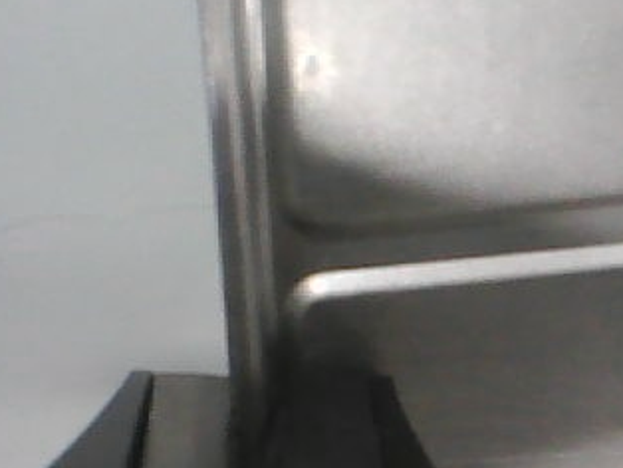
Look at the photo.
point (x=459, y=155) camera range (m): 0.121
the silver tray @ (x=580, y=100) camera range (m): 0.122
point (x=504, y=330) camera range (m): 0.126
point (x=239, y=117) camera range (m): 0.112
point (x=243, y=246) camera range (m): 0.112
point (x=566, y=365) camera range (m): 0.130
